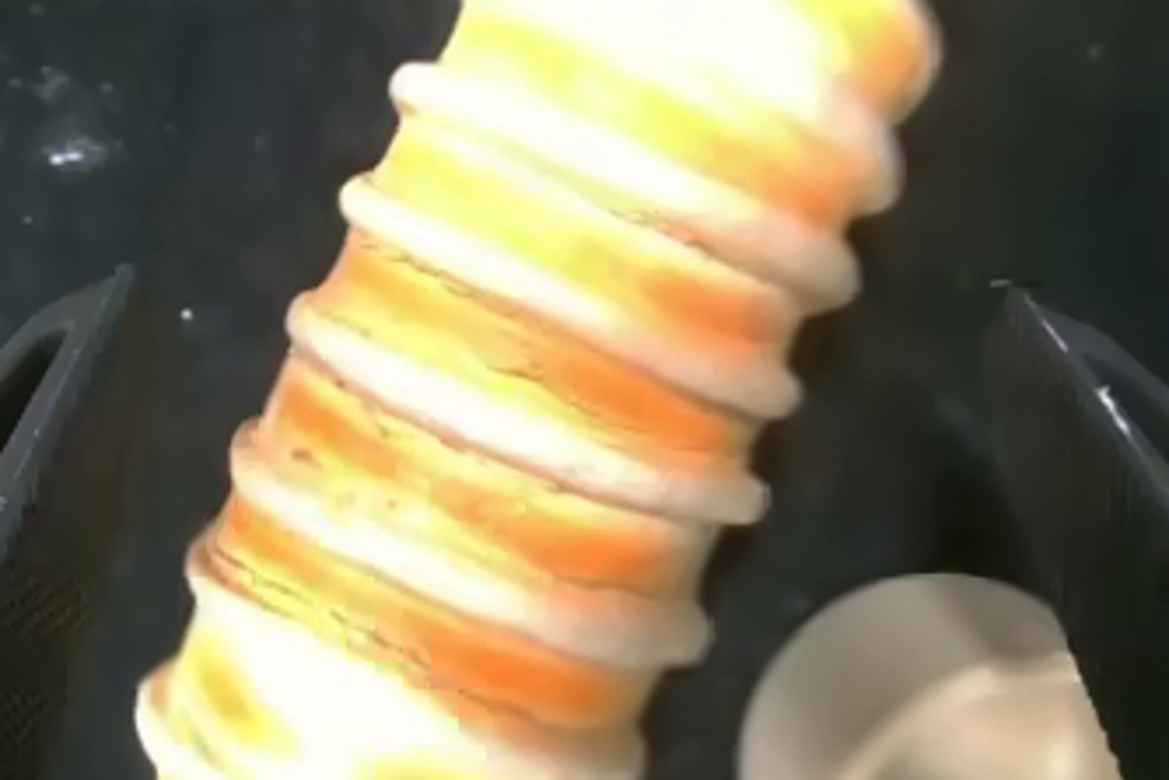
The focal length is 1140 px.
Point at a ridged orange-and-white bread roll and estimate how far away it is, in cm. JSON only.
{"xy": [540, 403], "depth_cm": 12.7}
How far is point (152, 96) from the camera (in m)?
0.16
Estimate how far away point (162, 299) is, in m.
0.16
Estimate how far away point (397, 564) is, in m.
0.13
